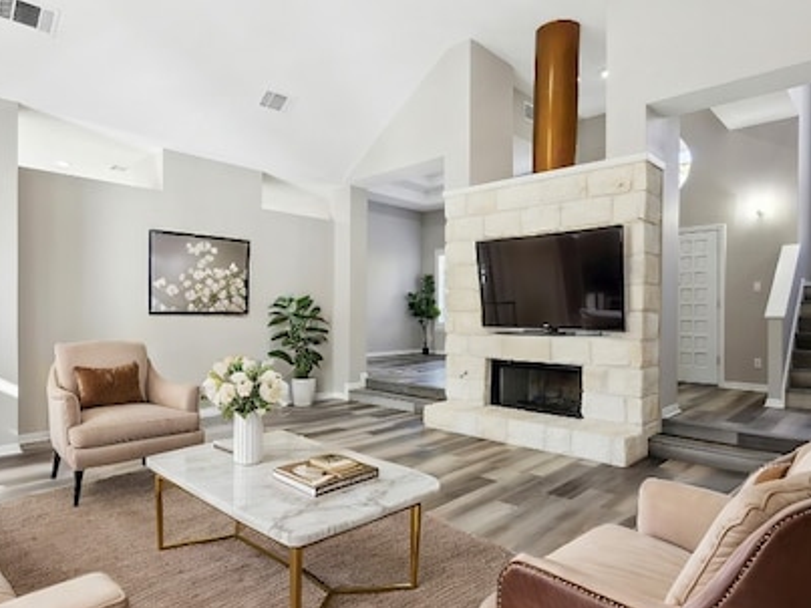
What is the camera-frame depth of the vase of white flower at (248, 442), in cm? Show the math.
Edge pixels: (248, 413), (248, 466)
Physical span across the view ≈ 24.9 cm
Span in the image = 466 - 413 = 53 px
Focal length ≈ 540 px
Distance = focal length × physical span / span in the image = 540 × 24.9 / 53 = 253.7 cm
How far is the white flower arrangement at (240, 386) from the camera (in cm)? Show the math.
Edge pixels: (202, 386), (289, 386)
Physical span across the view ≈ 40.2 cm
Span in the image = 289 - 202 = 87 px
Distance = focal length × physical span / span in the image = 540 × 40.2 / 87 = 249.5 cm
